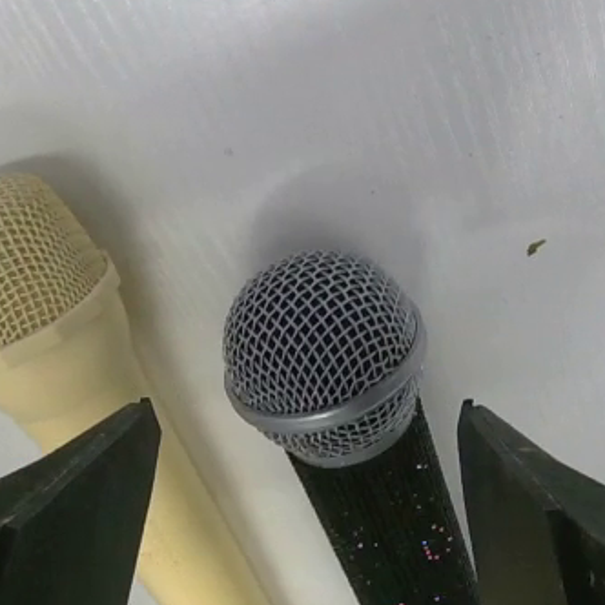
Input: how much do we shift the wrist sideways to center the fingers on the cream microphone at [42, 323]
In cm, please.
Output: 6.3 left
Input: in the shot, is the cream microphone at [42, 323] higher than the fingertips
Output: yes
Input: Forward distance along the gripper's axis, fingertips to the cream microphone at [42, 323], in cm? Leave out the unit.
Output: 2.8
